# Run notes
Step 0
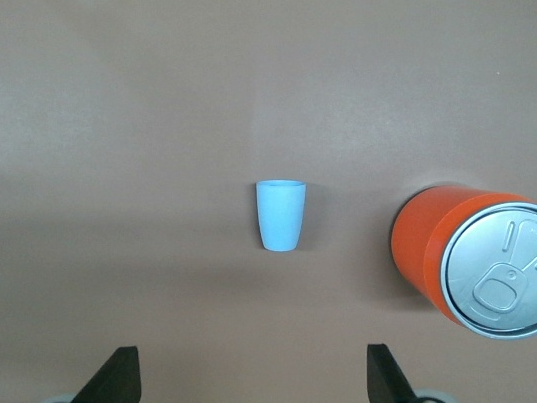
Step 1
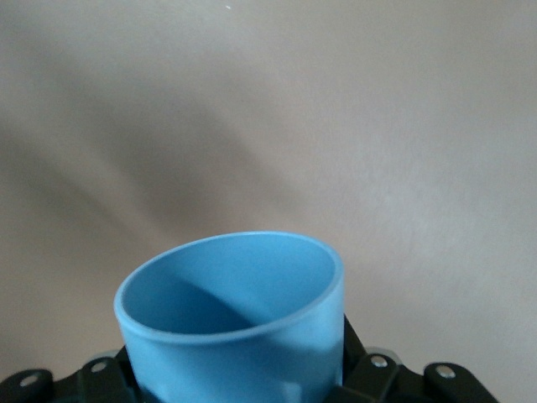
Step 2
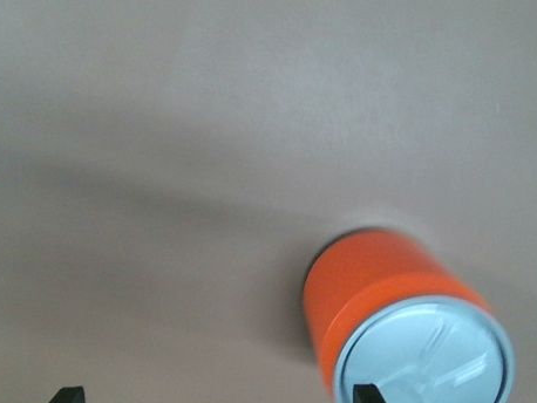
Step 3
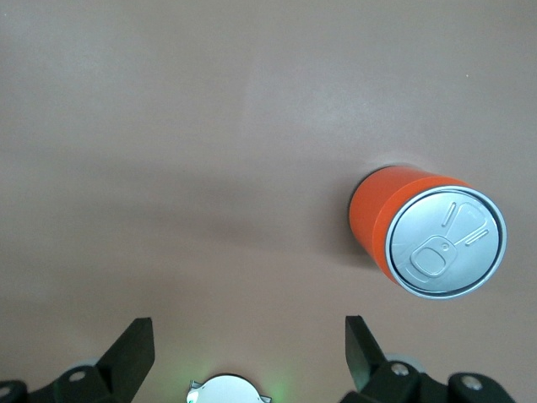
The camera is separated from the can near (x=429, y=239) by 0.449m.
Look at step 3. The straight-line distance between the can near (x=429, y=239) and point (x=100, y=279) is 0.659m.
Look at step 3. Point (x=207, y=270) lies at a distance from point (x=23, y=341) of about 0.476m.
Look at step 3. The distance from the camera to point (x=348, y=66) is 0.601m.
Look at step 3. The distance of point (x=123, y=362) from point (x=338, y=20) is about 0.632m.
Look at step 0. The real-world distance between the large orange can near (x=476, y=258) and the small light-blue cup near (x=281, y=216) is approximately 0.275m.
